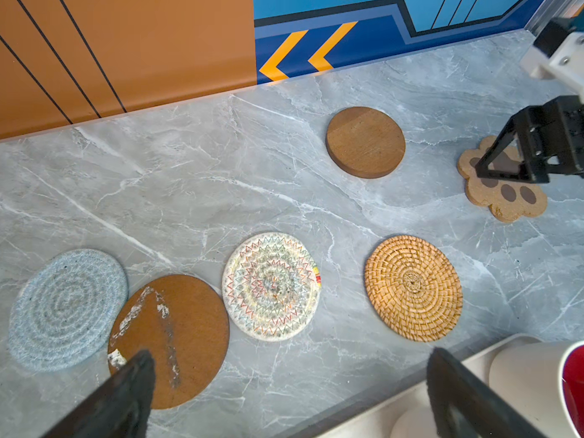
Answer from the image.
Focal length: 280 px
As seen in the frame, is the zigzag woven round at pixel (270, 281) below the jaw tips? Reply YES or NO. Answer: NO.
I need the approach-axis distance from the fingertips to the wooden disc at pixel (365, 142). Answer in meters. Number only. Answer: 0.318
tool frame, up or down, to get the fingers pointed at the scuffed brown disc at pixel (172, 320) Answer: down
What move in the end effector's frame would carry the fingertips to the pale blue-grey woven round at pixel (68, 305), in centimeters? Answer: 21.7 to the left, 12.0 down, 14.9 forward
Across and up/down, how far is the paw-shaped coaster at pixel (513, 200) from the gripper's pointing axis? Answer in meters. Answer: 0.290 to the right, 0.072 down
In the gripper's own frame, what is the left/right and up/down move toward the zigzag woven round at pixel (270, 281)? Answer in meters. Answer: 0.021 to the left, 0.117 down
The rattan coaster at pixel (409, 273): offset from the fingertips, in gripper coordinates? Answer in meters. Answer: 0.135 to the right, 0.120 down, 0.188 forward
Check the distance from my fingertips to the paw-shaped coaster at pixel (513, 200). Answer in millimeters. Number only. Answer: 399
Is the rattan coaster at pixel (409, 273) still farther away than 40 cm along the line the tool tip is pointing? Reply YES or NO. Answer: NO.
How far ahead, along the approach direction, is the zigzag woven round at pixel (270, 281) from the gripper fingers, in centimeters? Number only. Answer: 17.4
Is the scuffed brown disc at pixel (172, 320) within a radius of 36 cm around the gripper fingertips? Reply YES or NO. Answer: YES.
